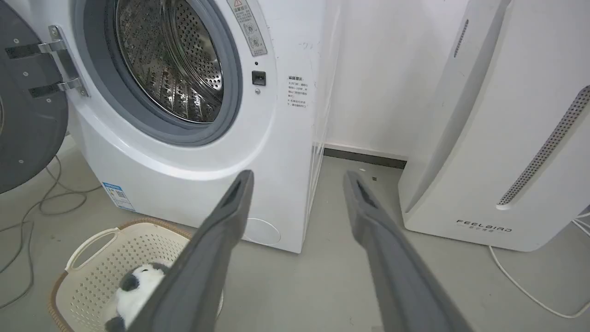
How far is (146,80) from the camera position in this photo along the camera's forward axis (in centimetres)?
55.9

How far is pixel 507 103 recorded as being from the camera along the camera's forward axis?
412 millimetres

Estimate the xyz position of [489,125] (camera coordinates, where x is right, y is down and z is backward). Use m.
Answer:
(0.390, -0.076, -0.444)

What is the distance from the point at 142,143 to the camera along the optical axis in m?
0.530

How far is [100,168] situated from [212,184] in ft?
1.171

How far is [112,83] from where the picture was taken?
47.6 cm

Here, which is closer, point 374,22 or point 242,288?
point 242,288

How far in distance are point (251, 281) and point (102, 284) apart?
0.342 meters

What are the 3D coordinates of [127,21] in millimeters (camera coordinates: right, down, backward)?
(-351, -299, -463)

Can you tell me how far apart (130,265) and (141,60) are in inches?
20.02

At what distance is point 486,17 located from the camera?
0.402 metres

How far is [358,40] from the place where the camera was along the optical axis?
2.390 feet

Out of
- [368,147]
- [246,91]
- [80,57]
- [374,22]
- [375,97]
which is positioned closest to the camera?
[246,91]

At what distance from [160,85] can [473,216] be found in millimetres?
899

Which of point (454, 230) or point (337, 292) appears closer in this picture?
point (337, 292)

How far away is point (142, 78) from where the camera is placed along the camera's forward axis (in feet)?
1.803

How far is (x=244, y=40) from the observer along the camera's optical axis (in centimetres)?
33.8
